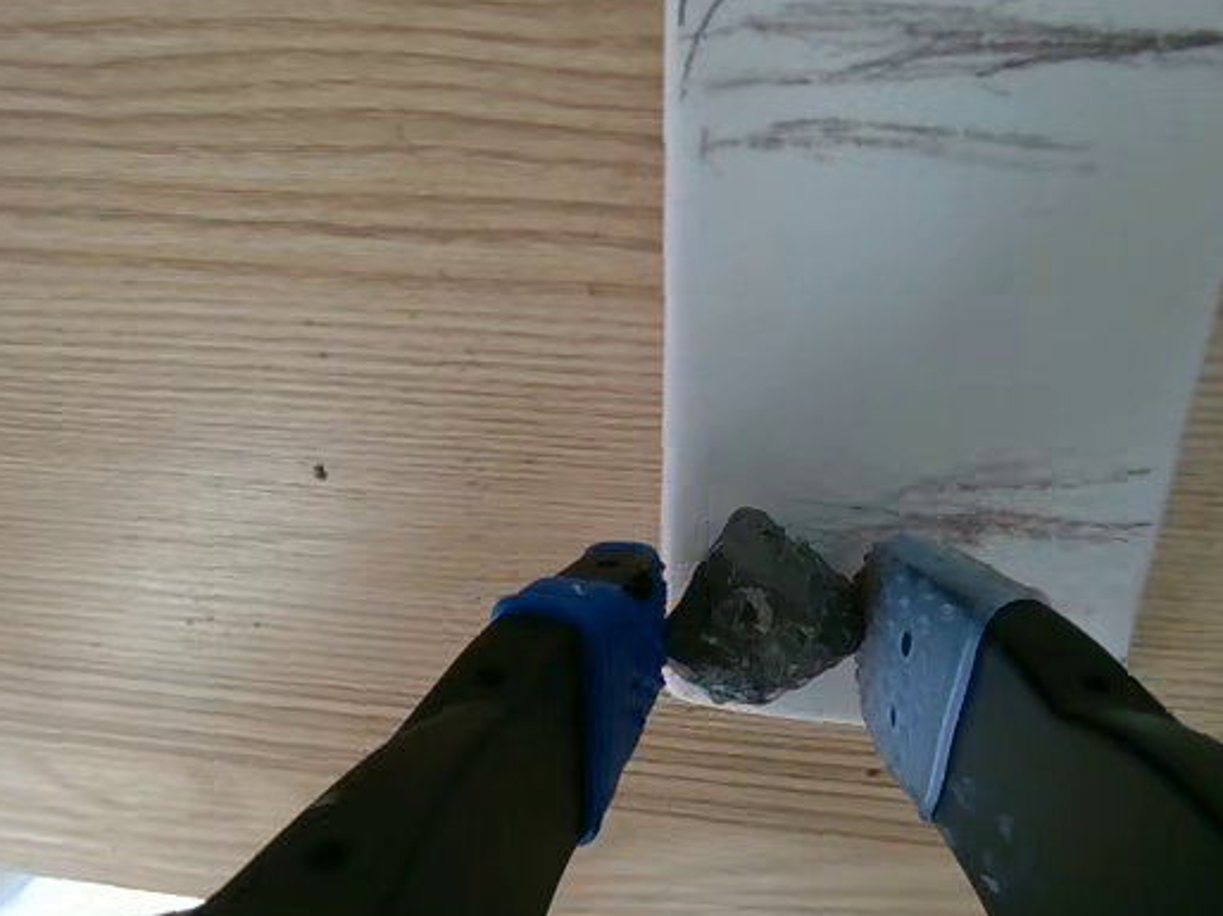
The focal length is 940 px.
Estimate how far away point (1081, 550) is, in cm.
11.4
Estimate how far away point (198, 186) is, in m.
0.125
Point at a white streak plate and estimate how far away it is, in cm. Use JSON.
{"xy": [960, 300], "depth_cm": 10.3}
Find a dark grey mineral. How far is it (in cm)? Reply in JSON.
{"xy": [745, 598], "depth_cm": 12.6}
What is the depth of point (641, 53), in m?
0.109
